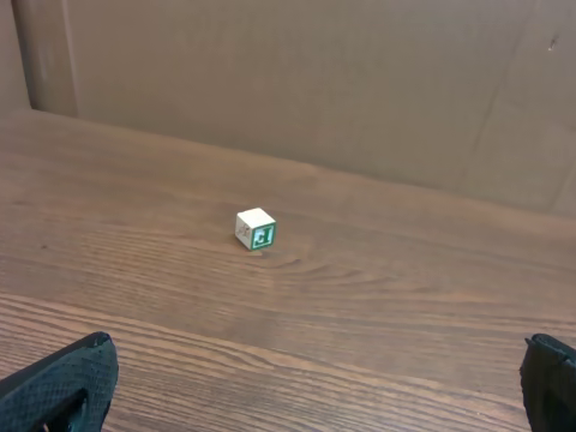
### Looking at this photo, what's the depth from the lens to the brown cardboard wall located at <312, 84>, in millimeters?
565

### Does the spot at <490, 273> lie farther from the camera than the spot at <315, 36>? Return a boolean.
false

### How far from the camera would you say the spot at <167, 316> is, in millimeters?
322

